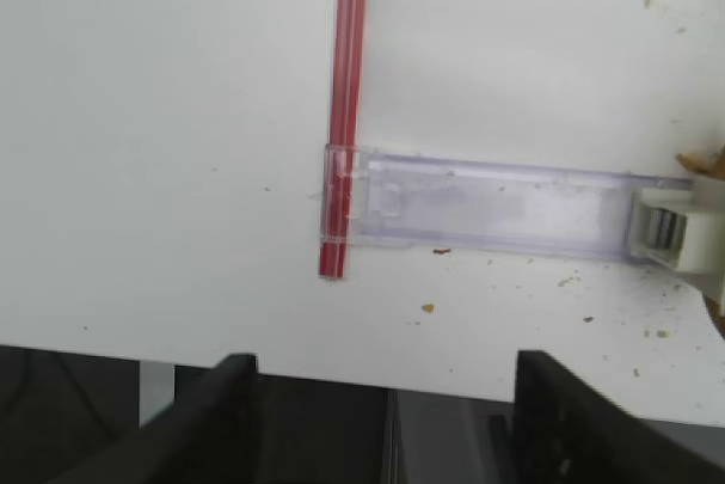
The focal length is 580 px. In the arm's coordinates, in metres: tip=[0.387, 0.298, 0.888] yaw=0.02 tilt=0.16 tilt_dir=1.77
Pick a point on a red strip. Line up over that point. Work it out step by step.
Red strip: at (349, 42)
Where the gripper would land: (391, 262)
Error right in the picture ~ -0.016 m
Error up in the picture ~ 0.086 m
Picture right, in the arm's axes = (cos(yaw), sin(yaw)) = (cos(0.02), sin(0.02)) = (1.000, 0.020)
Picture up, in the arm's axes = (-sin(yaw), cos(yaw)) = (-0.020, 1.000)
Move = error right * picture right + error up * picture up = -0.016 * (1.000, 0.020) + 0.086 * (-0.020, 1.000) = (-0.018, 0.086) m
Target = tip + move = (0.387, 0.298) + (-0.018, 0.086) = (0.369, 0.384) m
Length of the move = sqrt((-0.018)**2 + 0.086**2) = 0.088 m
Already lined up (within 0.02 m)? 0.088 >= 0.02, so no
